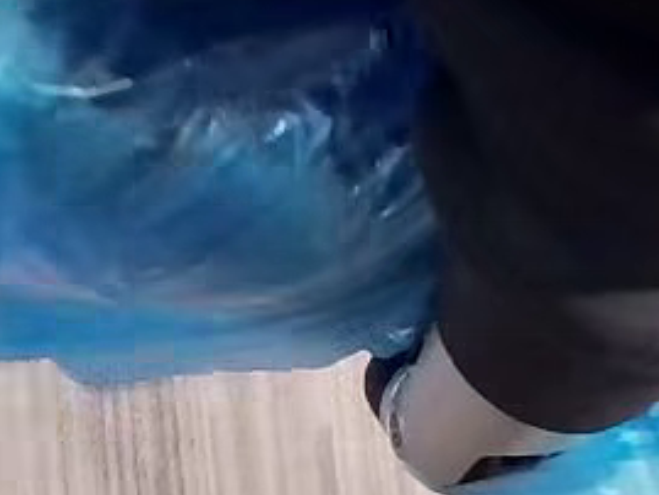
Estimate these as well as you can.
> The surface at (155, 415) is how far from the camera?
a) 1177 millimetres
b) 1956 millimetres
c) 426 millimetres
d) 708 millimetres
d
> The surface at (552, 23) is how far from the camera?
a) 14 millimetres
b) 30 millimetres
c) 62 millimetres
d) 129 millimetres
c
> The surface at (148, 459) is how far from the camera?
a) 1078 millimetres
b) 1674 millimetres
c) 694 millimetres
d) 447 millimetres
c
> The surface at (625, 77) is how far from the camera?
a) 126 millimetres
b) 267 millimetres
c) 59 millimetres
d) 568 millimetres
c
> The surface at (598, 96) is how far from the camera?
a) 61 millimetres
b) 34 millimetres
a
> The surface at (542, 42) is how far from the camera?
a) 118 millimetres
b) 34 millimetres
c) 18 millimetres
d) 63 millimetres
d
